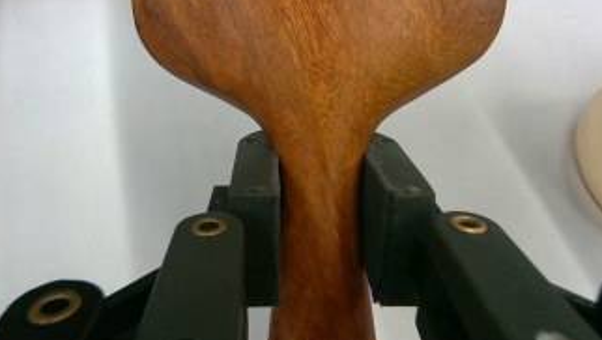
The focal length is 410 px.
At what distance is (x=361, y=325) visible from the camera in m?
0.082

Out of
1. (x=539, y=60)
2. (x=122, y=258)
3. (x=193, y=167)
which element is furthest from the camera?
(x=539, y=60)

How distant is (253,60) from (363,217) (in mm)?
38

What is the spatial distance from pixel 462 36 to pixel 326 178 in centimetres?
3.6

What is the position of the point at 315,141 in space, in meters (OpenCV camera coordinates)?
(0.003, -0.006, 0.078)

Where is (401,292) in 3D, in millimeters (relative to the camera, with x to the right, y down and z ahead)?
(19, 23, 77)

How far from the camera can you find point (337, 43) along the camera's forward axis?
0.073 m

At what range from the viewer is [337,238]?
8.0cm

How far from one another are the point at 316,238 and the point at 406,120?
0.148 m

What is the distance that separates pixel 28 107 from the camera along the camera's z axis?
19.5 cm

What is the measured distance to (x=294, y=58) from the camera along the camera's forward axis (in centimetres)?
7.3

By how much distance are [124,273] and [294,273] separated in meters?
0.110

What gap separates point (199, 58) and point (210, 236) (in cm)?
3.2

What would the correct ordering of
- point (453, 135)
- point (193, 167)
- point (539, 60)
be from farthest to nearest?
point (539, 60), point (453, 135), point (193, 167)

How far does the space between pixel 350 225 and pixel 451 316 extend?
0.025m

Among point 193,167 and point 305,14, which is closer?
point 305,14

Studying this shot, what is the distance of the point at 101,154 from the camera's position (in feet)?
0.612

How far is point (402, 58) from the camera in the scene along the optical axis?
7.5 centimetres

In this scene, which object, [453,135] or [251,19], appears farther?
[453,135]

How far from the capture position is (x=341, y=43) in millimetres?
73

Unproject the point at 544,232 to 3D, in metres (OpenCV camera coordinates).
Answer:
(0.112, 0.029, 0.190)

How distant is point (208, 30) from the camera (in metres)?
0.073

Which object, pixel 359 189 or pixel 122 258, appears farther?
pixel 122 258
